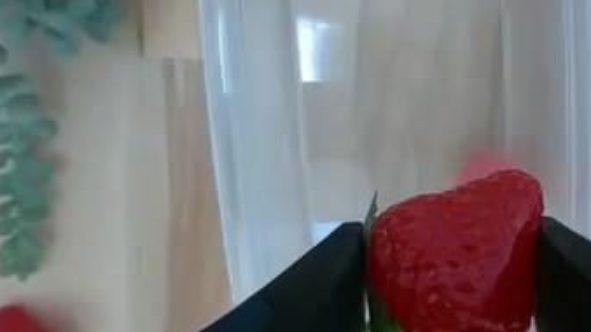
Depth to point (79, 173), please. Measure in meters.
about 0.241 meters
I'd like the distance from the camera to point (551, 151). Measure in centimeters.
about 21.5 centimeters
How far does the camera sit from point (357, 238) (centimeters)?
about 9.8 centimeters
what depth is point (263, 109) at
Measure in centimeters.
about 22.6 centimeters
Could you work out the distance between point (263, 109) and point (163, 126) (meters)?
about 0.040 meters
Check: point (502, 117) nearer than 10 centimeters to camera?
nope
